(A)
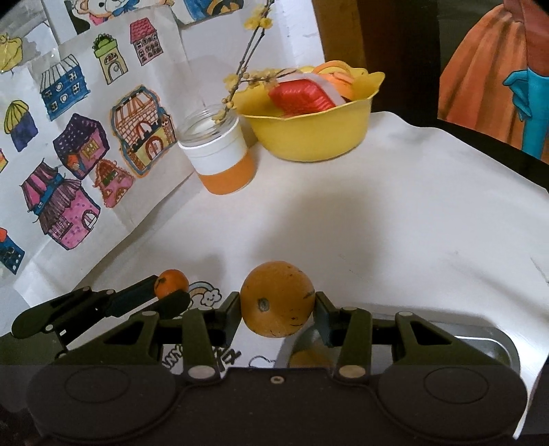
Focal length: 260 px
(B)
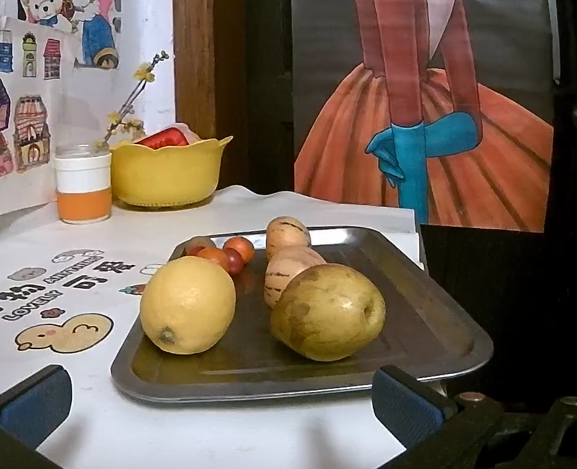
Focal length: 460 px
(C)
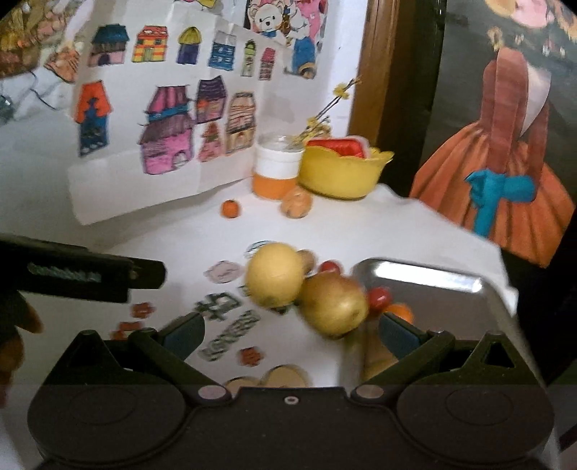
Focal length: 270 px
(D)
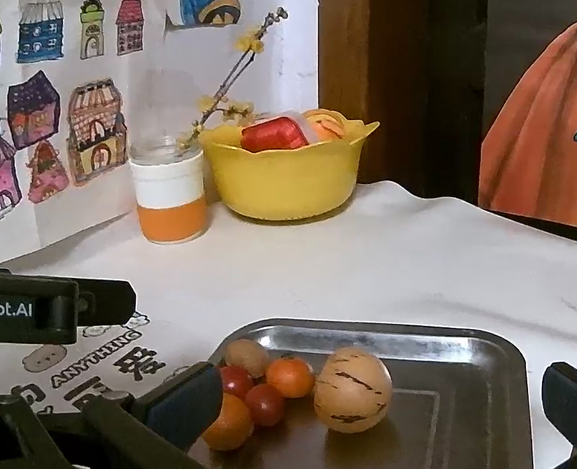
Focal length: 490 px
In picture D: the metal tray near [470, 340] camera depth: 30 cm
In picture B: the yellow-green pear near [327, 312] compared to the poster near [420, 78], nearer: the yellow-green pear
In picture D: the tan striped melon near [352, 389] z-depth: 24 cm
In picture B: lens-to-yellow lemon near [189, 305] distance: 24 cm
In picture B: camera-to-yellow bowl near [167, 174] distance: 64 cm
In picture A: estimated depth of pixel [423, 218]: 25 cm
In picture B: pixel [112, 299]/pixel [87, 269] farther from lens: pixel [87, 269]
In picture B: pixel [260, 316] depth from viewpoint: 31 cm
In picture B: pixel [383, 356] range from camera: 25 cm
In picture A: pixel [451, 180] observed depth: 27 cm
